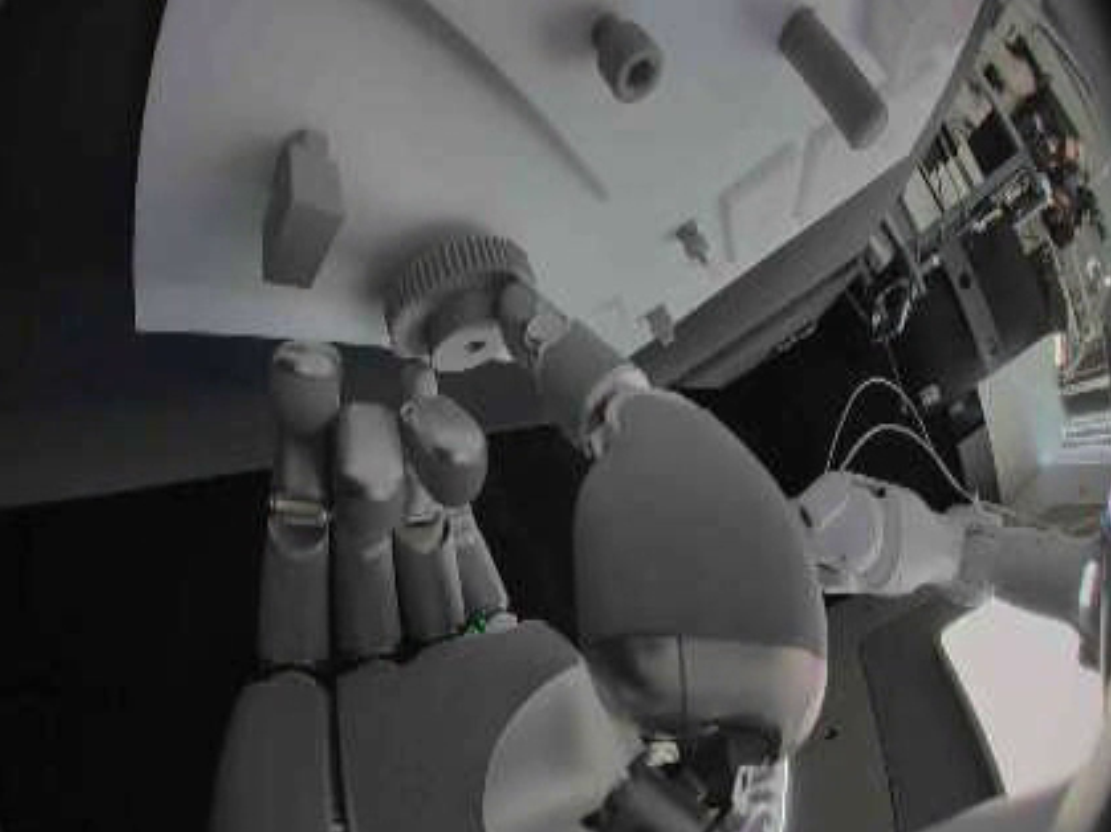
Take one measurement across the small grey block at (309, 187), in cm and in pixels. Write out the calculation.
Real size ≈ 3.1 cm
Endpoints: (291, 283), (320, 135)
Size in pixels = √((320 − 291)² + (283 − 135)²) = 151 px
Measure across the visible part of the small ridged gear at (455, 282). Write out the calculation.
Real size ≈ 5.0 cm
Endpoints: (387, 328), (512, 244)
Size in pixels = √((512 − 387)² + (328 − 244)²) = 151 px
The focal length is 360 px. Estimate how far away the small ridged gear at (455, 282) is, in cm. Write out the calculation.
Depth = focal length × real size ÷ size in pixels = 360 × 5.0 ÷ 151 = 11.9 cm
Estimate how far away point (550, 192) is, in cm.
12.5
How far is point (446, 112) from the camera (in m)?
0.082
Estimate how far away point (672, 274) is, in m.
0.236
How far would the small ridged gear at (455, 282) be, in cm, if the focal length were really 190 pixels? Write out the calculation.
Depth = focal length × real size ÷ size in pixels = 190 × 5.0 ÷ 151 = 6.3 cm
